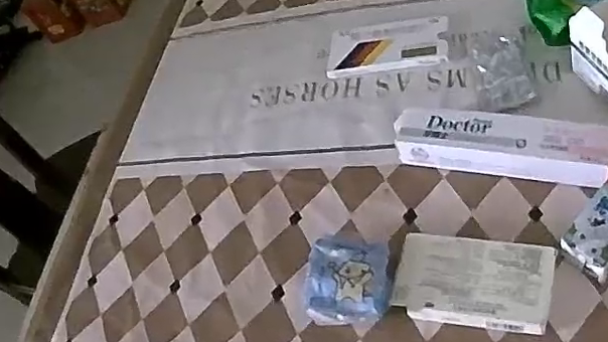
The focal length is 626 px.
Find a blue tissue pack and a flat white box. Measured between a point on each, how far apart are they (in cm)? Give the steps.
Blue tissue pack: pixel (348, 279), depth ≈ 52.2 cm
Flat white box: pixel (479, 285), depth ≈ 48.8 cm
Difference in the image plane ≈ 10.6 cm
Depth difference = 52.2 − 48.8 = 3.4 cm
Distance = √(difference in the image plane² + depth difference²) = √(10.6² + 3.4²) = 11.1 cm
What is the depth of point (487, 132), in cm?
55.0
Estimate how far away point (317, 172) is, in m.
0.64
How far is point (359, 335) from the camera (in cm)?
52.7
